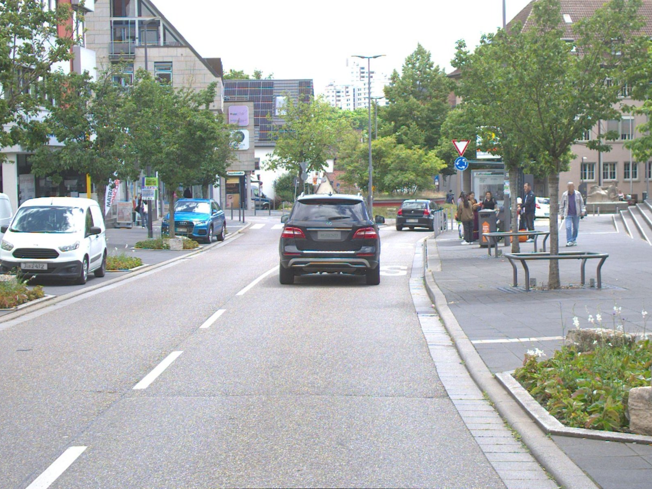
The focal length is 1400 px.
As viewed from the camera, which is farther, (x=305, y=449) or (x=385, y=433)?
(x=385, y=433)

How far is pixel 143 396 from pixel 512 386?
3.12 meters

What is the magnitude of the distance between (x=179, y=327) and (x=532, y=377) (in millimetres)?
7429

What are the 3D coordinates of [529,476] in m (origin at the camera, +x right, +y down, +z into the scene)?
(1.20, 1.35, 8.23)

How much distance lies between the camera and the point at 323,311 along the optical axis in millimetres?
20157

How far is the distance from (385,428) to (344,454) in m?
1.07

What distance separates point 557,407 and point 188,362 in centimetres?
464

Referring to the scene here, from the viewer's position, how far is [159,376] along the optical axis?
12.9m

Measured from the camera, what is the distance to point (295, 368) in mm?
13388

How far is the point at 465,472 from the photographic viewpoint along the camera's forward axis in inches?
325

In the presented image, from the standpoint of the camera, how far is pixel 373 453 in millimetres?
8957

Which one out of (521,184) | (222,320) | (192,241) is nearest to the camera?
(222,320)

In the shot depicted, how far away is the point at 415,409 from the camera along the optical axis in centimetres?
1094

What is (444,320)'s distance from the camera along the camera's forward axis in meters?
18.8

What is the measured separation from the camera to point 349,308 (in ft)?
68.8

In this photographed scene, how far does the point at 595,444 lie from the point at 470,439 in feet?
2.94

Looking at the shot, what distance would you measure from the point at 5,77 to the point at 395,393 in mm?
13578

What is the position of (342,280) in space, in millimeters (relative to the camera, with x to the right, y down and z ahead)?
(321, 703, 27827)

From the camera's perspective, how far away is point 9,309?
69.0 ft

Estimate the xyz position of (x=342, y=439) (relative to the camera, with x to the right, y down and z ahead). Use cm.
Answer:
(11, 131, 943)

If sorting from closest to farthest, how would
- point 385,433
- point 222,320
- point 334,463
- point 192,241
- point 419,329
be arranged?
point 334,463 → point 385,433 → point 419,329 → point 222,320 → point 192,241

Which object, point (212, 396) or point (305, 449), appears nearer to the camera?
point (305, 449)

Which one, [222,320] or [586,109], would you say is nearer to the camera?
[222,320]
